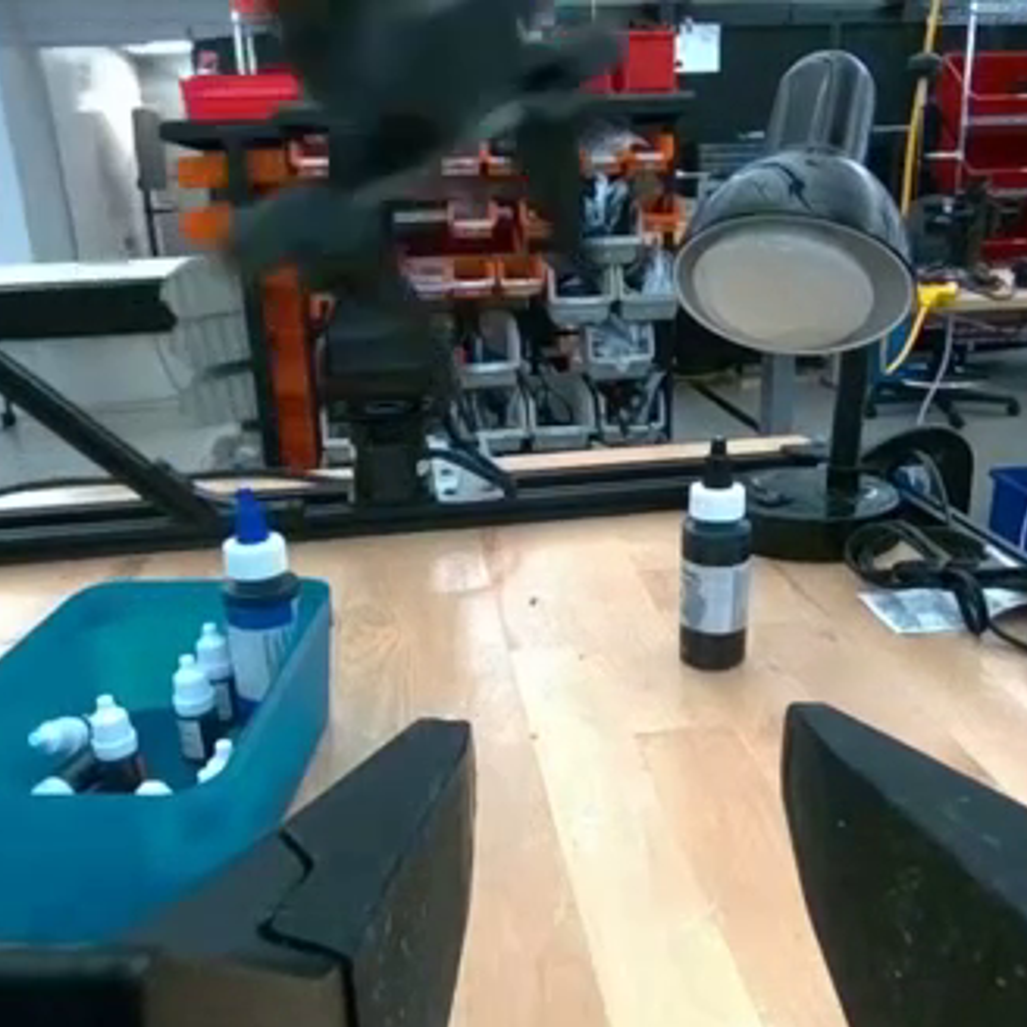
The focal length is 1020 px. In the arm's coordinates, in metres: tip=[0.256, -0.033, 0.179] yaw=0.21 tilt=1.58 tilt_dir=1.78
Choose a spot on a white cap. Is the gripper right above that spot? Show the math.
White cap: at (114, 740)
Where the gripper would land: below the picture
Error right in the picture ~ -0.184 m
Error up in the picture ~ 0.258 m
Picture right, in the arm's axes = (cos(yaw), sin(yaw)) = (cos(0.21), sin(0.21)) = (0.978, 0.208)
Picture up, in the arm's axes = (-sin(yaw), cos(yaw)) = (-0.208, 0.978)
Move = error right * picture right + error up * picture up = -0.184 * (0.978, 0.208) + 0.258 * (-0.208, 0.978) = (-0.234, 0.214) m
New position = tip + move = (0.256, -0.033) + (-0.234, 0.214) = (0.022, 0.181) m
Distance to move = sqrt((-0.234)**2 + 0.214**2) = 0.317 m
Lined up (within 0.02 m)? 0.317 >= 0.02, so no
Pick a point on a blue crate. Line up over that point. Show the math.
Blue crate: at (45, 872)
Where the gripper would land: below the picture
Error right in the picture ~ -0.184 m
Error up in the picture ~ 0.189 m
Picture right, in the arm's axes = (cos(yaw), sin(yaw)) = (cos(0.21), sin(0.21)) = (0.978, 0.208)
Picture up, in the arm's axes = (-sin(yaw), cos(yaw)) = (-0.208, 0.978)
Move = error right * picture right + error up * picture up = -0.184 * (0.978, 0.208) + 0.189 * (-0.208, 0.978) = (-0.219, 0.147) m
New position = tip + move = (0.256, -0.033) + (-0.219, 0.147) = (0.037, 0.114) m
Distance to move = sqrt((-0.219)**2 + 0.147**2) = 0.264 m
Lined up to begin with (within 0.02 m)? 0.264 >= 0.02, so no
